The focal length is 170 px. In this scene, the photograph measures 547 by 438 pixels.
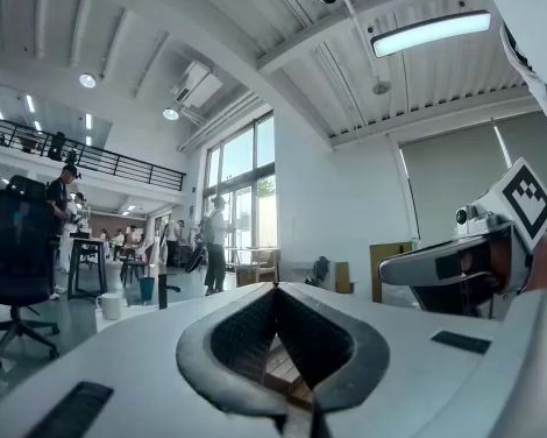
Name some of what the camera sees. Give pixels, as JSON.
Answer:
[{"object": "office chair", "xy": [16, 253]}]

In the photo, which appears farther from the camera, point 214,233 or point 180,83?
point 180,83

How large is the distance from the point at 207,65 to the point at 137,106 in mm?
3609

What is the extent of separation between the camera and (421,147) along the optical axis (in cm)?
230.0

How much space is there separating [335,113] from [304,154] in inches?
49.20

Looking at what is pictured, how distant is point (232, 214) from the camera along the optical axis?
5401 millimetres

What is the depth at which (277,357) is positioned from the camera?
4.171 ft

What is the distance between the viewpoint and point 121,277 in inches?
121.34

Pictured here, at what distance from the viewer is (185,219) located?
6.718m

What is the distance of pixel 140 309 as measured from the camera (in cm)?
73.0

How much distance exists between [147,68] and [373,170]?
7.598m

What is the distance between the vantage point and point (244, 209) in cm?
509.9

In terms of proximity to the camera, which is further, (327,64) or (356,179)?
(356,179)

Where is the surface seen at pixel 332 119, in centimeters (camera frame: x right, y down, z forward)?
(101.8, -169.2, 261.6)

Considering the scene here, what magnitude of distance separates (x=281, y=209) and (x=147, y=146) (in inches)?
248.04

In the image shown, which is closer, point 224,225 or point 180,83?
point 224,225

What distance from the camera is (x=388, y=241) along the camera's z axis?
2.532 metres

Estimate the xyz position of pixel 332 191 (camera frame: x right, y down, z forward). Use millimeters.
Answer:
(1117, -507, 3186)
